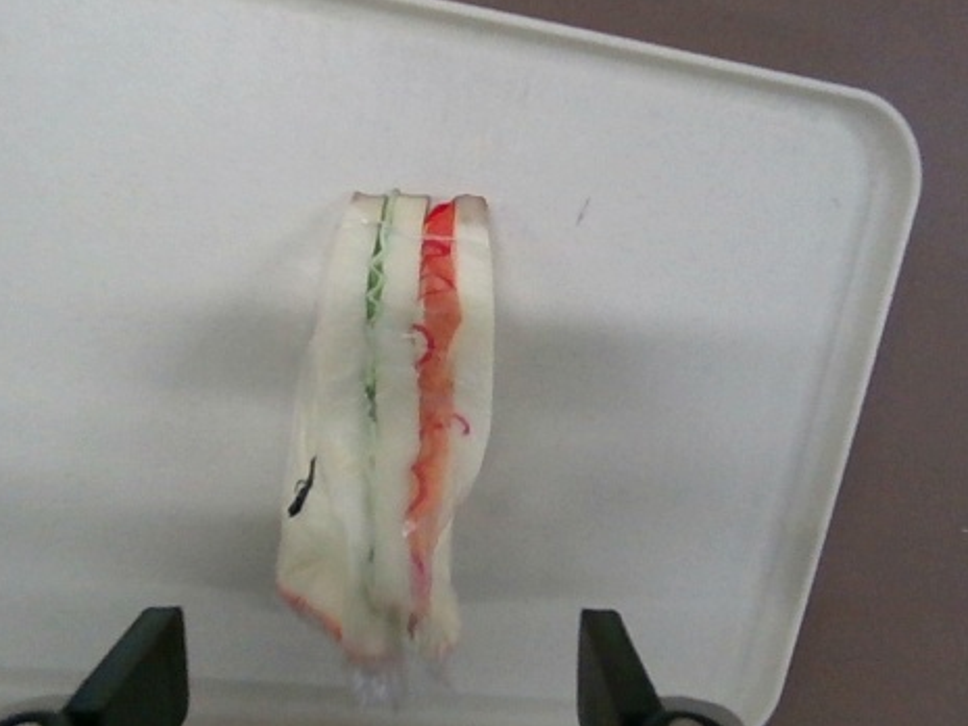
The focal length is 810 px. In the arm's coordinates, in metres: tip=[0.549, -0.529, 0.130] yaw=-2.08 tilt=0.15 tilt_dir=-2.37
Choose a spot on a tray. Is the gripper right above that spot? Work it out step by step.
Tray: at (78, 149)
Spot straight below the gripper: (368, 511)
Offset right in the picture ~ -0.084 m
Offset up in the picture ~ 0.103 m
Picture right, in the arm's axes = (cos(yaw), sin(yaw)) = (cos(-2.08), sin(-2.08)) = (-0.487, -0.873)
Picture up, in the arm's axes = (-sin(yaw), cos(yaw)) = (0.873, -0.487)
Move = offset right * picture right + offset up * picture up = -0.084 * (-0.487, -0.873) + 0.103 * (0.873, -0.487) = (0.131, 0.023) m
New position = tip + move = (0.549, -0.529) + (0.131, 0.023) = (0.680, -0.506) m
Distance to move = sqrt(0.131**2 + 0.023**2) = 0.133 m
Lined up (within 0.02 m)? 0.133 >= 0.02, so no
